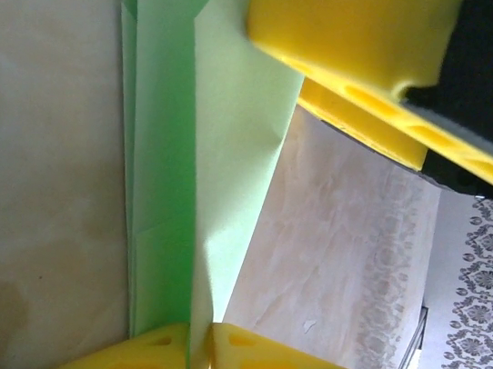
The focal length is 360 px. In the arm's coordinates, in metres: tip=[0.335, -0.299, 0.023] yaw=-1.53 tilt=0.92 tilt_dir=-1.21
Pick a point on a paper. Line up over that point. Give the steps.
Paper: pixel (215, 99)
Going straight down, the gripper lands at: (200, 339)
Gap right in the picture ≈ 0.000 m
Gap up in the picture ≈ 0.060 m
Picture right, in the arm's axes = (cos(yaw), sin(yaw)) = (cos(-1.53), sin(-1.53)) = (0.041, -0.999)
Picture up, in the arm's axes = (-sin(yaw), cos(yaw)) = (0.999, 0.041)
Move = gap right × picture right + gap up × picture up = 0.000 × (0.041, -0.999) + 0.060 × (0.999, 0.041) = (0.060, 0.002) m
New position = tip + move = (0.335, -0.299) + (0.060, 0.002) = (0.395, -0.297) m
Length of the move = √(0.060² + 0.002²) = 0.060 m
Lined up before the move (within 0.02 m)? 0.060 ≥ 0.02, so no
